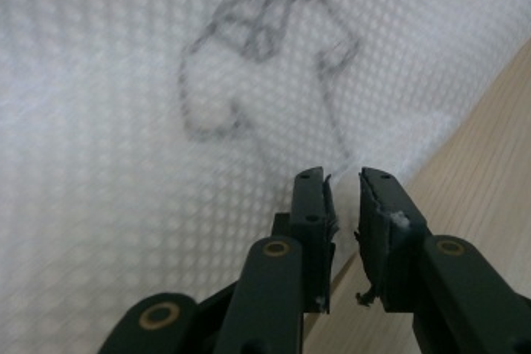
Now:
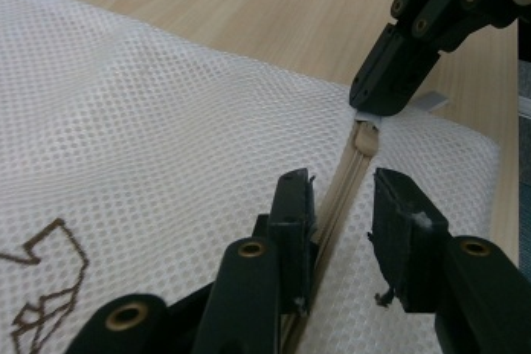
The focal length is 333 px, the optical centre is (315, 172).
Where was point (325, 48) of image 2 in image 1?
out of view
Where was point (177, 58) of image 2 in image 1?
out of view
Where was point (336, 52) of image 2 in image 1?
out of view
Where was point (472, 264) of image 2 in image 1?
on the gripper
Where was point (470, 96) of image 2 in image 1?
out of view
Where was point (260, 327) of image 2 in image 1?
on the gripper
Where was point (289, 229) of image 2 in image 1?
on the gripper
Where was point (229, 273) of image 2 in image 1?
on the gripper
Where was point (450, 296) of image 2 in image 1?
on the gripper
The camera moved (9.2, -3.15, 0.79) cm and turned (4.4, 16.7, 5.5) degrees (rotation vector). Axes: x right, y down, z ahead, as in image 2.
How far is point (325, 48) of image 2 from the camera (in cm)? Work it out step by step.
In image 1: out of view, so can't triangulate
Estimated depth ≈ 21.3 cm
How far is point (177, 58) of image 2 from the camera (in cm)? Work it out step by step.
In image 1: out of view, so can't triangulate
Estimated depth ≈ 18.3 cm
